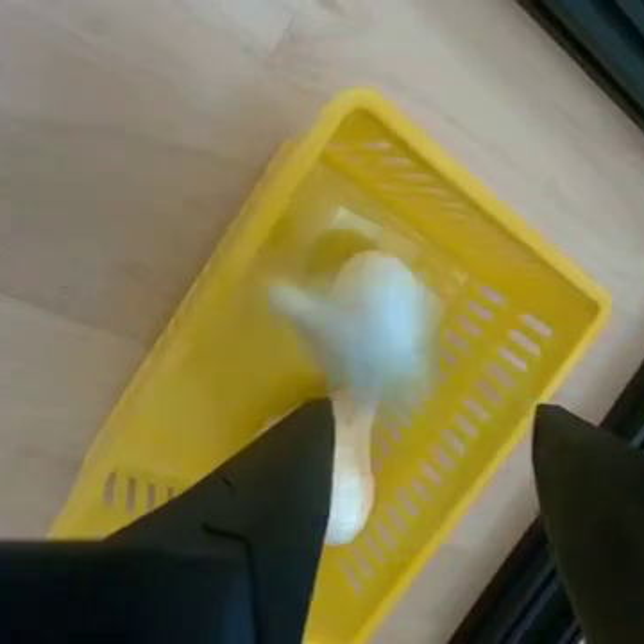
Q1. How far must the end effector travel sideways and vertically to aim directly at the yellow basket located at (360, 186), in m? Format: JSON Use signs: + is right and up.
A1. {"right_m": -0.02, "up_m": 0.03}

Q2. Along the approach direction, how far must the gripper still advance to reach the yellow basket, in m? Format: JSON
A2. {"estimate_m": 0.10}

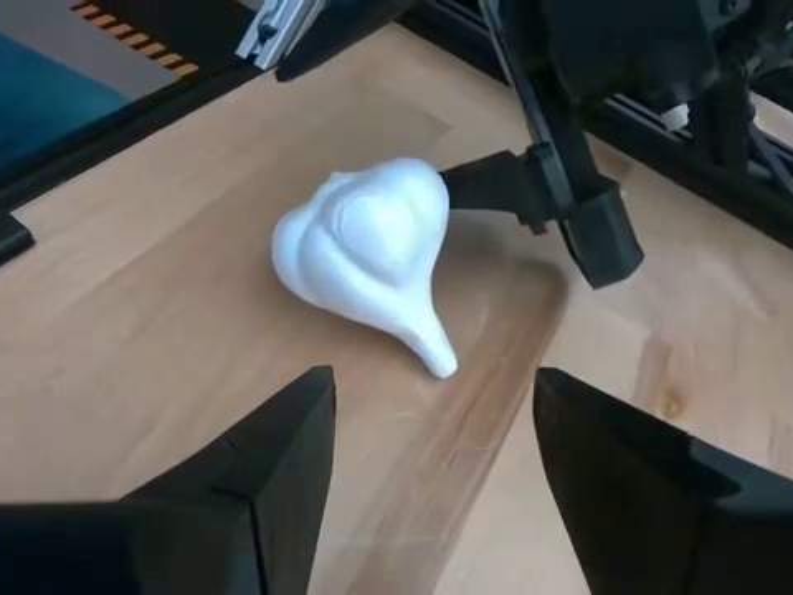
Q3. How far must the end effector travel sideways and vertically to aim directly at the white bulb located at (359, 240), in m? Format: JSON Positive means right and up.
A3. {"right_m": -0.02, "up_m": 0.02}

Q4. Along the approach direction, how far must the gripper still advance to reach the white bulb located at (359, 240), in m? Format: JSON
A4. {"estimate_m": 0.05}

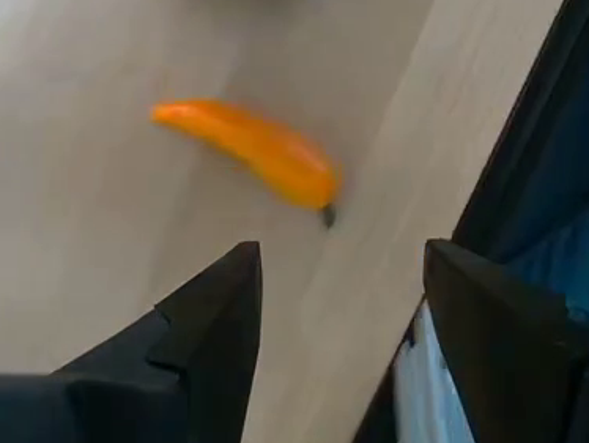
Q5. Along the approach direction, how far must the gripper still advance to reach the slim orange pepper, in m? Format: JSON
A5. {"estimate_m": 0.03}

